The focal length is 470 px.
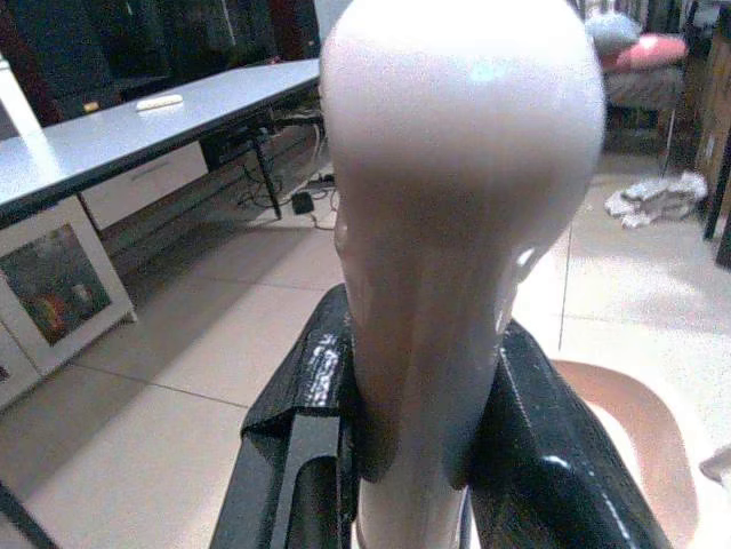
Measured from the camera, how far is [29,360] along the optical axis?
1.171 m

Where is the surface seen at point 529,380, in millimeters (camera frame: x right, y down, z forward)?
(22, 15, 66)

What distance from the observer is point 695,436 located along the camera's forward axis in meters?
0.366

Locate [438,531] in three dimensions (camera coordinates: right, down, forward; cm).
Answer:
(1.3, 4.8, 8.7)

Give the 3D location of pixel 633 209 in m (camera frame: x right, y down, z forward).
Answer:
(0.852, -0.212, 1.514)

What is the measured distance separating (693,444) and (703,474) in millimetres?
21

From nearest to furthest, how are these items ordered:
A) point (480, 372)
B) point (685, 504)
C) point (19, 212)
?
point (480, 372) → point (685, 504) → point (19, 212)

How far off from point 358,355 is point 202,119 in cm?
98.2

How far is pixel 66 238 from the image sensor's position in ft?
4.123

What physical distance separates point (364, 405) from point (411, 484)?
0.016 meters

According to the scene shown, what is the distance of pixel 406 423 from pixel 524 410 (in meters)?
0.016

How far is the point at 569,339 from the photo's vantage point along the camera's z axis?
1075 millimetres

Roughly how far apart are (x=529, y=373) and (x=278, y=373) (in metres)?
0.039

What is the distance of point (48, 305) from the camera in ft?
3.991

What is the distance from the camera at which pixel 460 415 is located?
0.062 meters

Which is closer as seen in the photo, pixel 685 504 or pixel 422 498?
pixel 422 498

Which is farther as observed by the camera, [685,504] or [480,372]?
[685,504]

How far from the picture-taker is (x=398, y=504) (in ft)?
0.250

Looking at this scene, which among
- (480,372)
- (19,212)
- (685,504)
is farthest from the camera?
(19,212)

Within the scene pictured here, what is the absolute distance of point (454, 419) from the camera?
2.45 inches

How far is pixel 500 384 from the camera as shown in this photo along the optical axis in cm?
6.7

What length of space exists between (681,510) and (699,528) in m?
0.020

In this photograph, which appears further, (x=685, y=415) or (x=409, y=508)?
(x=685, y=415)
